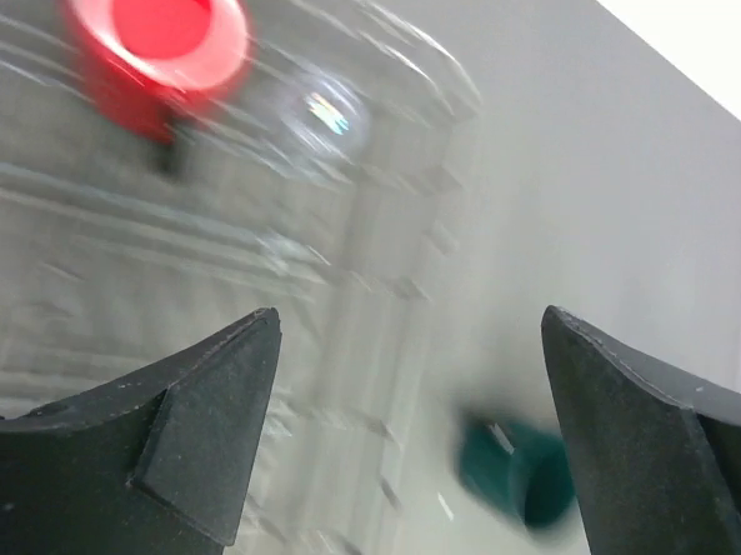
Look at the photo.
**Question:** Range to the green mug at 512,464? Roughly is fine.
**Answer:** approx. 39 centimeters

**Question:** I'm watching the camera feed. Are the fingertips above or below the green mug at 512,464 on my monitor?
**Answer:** above

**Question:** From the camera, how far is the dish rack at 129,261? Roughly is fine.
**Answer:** approx. 32 centimeters

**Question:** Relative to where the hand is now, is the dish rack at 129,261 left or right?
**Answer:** left

